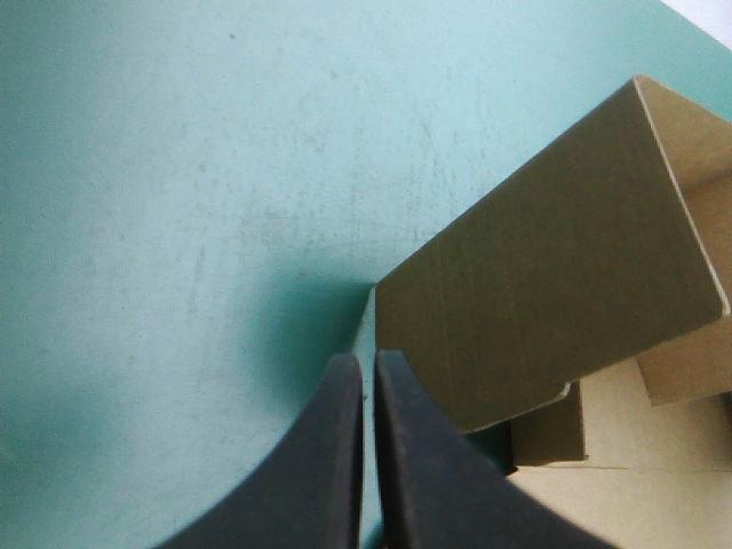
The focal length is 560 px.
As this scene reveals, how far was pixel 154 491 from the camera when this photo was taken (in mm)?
256

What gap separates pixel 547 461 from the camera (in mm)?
341

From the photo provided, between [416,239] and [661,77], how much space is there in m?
0.386

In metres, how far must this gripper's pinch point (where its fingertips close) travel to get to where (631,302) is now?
0.092

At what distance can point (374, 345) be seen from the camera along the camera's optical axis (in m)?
0.336

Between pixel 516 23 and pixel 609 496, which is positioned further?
pixel 516 23

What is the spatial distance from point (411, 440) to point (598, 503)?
37.8 centimetres

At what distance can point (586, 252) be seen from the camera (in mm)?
187

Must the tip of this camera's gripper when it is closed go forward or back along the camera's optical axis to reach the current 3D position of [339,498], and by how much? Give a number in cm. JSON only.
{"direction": "back", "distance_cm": 5.2}

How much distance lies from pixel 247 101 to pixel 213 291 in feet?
0.376

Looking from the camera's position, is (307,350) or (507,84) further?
(507,84)

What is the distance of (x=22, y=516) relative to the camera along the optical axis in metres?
0.228

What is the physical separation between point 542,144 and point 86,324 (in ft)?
1.183

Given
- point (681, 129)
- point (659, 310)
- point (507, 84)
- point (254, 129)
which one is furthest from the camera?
point (507, 84)

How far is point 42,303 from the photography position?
0.251 meters

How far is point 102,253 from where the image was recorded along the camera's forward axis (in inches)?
10.59

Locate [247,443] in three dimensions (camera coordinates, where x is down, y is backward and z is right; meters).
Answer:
(0.098, -0.283, -0.057)

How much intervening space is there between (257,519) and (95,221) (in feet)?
0.789

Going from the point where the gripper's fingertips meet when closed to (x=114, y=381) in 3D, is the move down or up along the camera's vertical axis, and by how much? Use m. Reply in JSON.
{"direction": "down", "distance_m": 0.030}

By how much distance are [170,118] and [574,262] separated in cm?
21.9

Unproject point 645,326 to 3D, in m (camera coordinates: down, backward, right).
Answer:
(0.023, -0.162, 0.081)

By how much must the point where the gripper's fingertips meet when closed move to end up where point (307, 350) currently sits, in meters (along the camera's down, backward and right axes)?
(0.026, -0.193, -0.032)

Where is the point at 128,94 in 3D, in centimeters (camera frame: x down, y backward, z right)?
(-7.9, -29.4, -12.0)

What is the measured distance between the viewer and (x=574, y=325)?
0.185 m

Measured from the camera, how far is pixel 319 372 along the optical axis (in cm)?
31.3

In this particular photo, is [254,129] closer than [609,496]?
Yes

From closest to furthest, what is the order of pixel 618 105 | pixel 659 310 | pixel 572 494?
1. pixel 659 310
2. pixel 618 105
3. pixel 572 494
